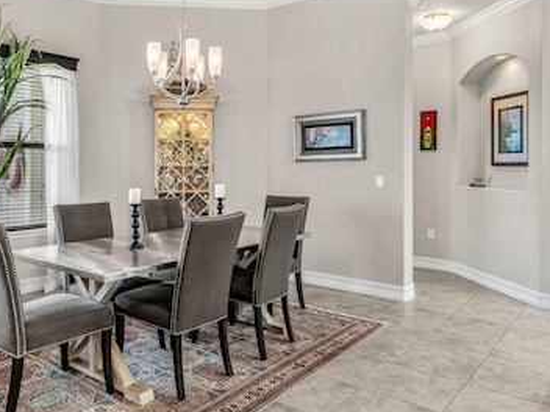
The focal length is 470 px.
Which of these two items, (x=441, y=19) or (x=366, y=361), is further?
(x=441, y=19)

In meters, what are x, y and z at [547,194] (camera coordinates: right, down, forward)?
(2.38, -0.13, 4.42)

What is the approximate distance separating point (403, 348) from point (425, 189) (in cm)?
299

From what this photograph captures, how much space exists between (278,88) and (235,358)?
2963 millimetres

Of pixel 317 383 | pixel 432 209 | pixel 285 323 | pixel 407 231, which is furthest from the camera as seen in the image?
pixel 432 209

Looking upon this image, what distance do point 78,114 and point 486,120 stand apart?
4534mm

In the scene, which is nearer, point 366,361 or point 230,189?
point 366,361

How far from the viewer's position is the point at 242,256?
3574 millimetres

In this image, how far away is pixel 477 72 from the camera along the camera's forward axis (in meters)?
5.43

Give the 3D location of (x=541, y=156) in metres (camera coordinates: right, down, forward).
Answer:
(2.35, -0.46, 4.43)

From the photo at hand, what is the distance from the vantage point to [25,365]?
2.84m

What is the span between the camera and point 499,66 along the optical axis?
5.36 metres

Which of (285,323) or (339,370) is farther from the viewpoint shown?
(285,323)

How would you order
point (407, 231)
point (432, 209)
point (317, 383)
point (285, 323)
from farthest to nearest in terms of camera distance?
point (432, 209)
point (407, 231)
point (285, 323)
point (317, 383)

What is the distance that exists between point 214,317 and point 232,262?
32cm

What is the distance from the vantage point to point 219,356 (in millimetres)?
3073

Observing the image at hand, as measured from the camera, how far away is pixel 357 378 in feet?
9.46

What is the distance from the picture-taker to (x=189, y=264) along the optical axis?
7.95ft

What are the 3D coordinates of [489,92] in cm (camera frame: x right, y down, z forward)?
(243, -132, 556)

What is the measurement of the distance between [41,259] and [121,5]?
3.24m

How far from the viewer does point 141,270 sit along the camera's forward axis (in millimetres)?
2349

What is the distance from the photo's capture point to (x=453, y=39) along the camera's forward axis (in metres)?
5.58

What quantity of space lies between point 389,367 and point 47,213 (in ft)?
10.6
